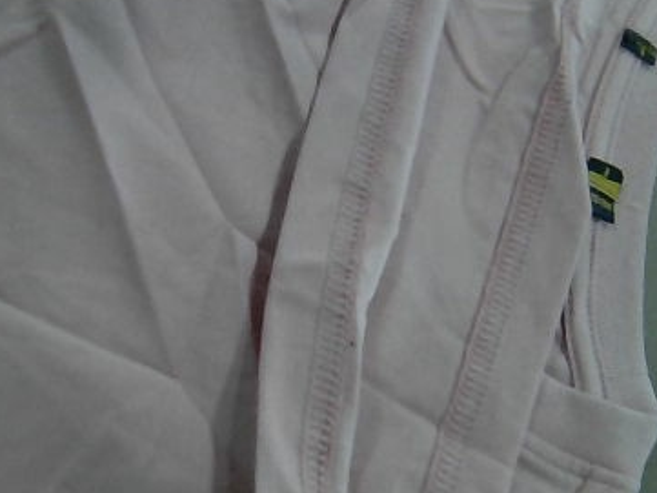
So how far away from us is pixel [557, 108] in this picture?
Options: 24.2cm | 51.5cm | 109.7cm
24.2cm
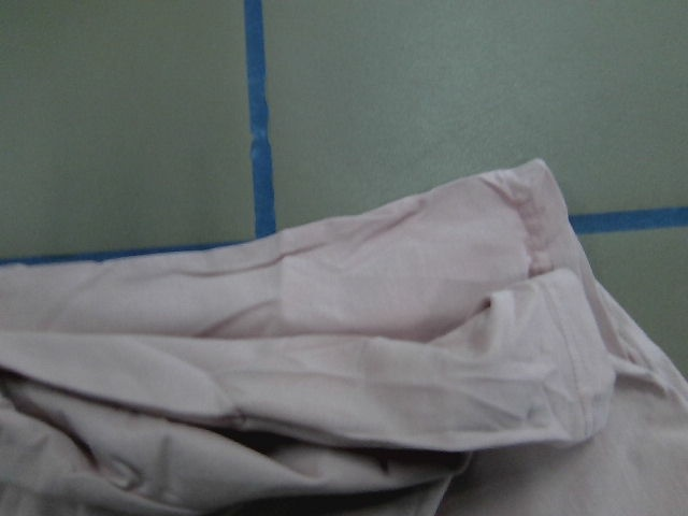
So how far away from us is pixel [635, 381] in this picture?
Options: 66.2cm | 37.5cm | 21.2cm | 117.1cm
21.2cm
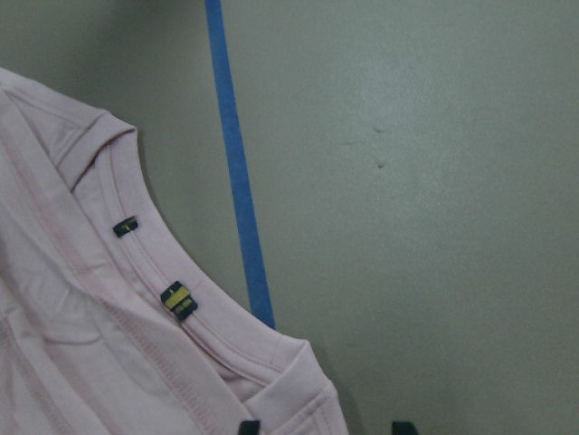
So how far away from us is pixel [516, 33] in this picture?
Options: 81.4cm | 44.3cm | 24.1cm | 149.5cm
24.1cm
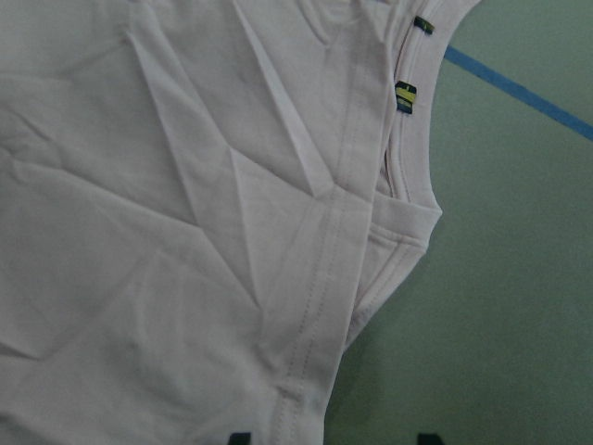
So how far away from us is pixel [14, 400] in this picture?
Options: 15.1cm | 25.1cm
15.1cm
